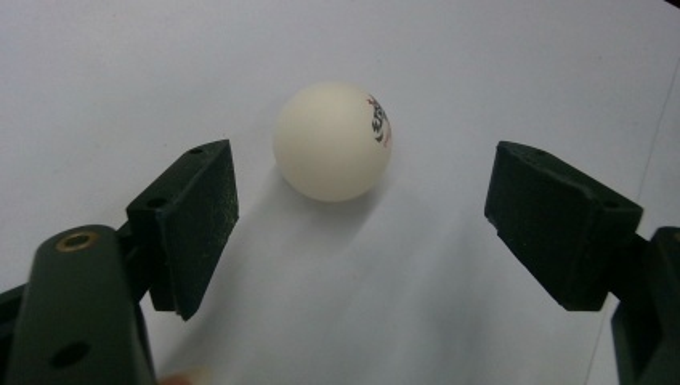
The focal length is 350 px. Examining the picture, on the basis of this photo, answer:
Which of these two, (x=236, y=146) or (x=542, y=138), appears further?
(x=542, y=138)

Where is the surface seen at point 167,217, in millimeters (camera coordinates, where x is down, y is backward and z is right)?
(5, -70, -35)

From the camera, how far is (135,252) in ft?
0.233

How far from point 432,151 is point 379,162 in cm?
5.1

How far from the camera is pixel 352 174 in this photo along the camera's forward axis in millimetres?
106

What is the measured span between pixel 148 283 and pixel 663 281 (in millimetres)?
100

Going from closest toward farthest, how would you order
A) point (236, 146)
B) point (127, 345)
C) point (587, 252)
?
point (127, 345) < point (587, 252) < point (236, 146)

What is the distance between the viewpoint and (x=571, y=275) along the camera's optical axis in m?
0.078

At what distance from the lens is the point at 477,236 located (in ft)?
0.444

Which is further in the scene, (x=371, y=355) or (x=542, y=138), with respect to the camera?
(x=542, y=138)

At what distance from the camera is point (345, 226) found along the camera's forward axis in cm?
12.6

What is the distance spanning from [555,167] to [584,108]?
0.132 meters

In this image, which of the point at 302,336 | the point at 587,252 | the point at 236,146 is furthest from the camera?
the point at 236,146

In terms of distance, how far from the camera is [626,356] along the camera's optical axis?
6.7 cm

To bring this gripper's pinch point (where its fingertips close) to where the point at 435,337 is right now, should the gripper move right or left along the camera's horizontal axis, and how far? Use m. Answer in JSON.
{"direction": "right", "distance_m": 0.027}

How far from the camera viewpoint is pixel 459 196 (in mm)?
143

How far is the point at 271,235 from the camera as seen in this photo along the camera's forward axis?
11.9 cm

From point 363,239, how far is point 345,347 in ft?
0.119

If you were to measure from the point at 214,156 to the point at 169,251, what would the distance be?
29 mm

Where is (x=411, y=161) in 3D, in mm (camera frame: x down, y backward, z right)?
(-13, -146, 30)

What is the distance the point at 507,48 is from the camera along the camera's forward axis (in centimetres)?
19.7

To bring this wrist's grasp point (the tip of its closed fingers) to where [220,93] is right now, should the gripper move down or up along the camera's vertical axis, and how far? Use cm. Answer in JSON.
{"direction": "up", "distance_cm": 3.6}

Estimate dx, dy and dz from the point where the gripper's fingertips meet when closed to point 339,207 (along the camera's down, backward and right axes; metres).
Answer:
(0.010, -0.022, -0.005)

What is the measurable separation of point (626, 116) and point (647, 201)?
0.054 metres

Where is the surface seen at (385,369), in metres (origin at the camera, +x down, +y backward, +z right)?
(0.055, -0.107, 0.014)

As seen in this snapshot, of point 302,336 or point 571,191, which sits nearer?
point 571,191

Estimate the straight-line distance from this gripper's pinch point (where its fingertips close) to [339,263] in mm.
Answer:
32
